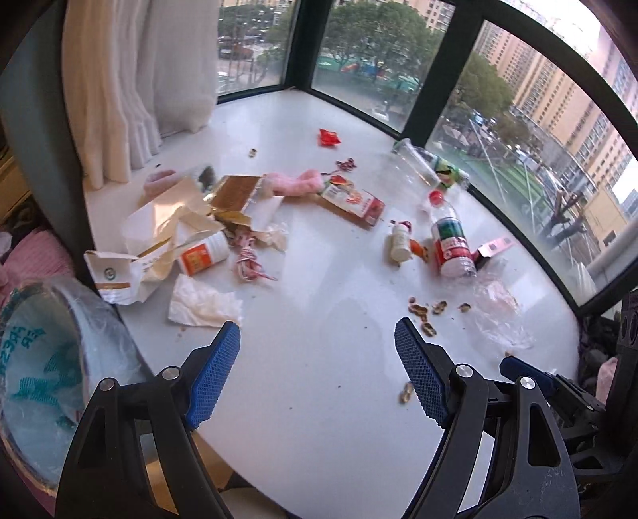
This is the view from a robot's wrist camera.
- which one closer to camera, the crumpled tissue seen at (203, 304) or the torn paper bag seen at (160, 240)?
= crumpled tissue
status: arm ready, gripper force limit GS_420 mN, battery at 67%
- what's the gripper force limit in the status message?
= the gripper force limit is GS_420 mN.
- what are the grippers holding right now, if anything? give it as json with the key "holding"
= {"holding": null}
- Taking 140 mm as the threshold, is pixel (223, 348) beyond it from the camera? Reply YES or NO.
= NO
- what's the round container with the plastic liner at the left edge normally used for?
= it's normally used for collecting rubbish.
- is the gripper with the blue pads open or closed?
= it's open
